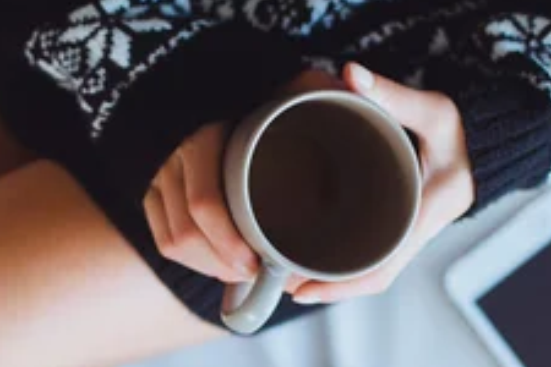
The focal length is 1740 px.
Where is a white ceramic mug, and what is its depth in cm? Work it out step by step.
Position in the image: (317, 194)
Endpoints: (233, 329), (373, 103)
Span in pixels = √((373 - 233)² + (329 - 103)²) = 266 px
Real span ≈ 11.3 cm
Distance = focal length × real span / span in pixels = 1740 × 11.3 / 266 = 73.9 cm
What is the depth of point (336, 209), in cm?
75.2
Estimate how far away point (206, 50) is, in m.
0.831
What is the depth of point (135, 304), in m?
0.920
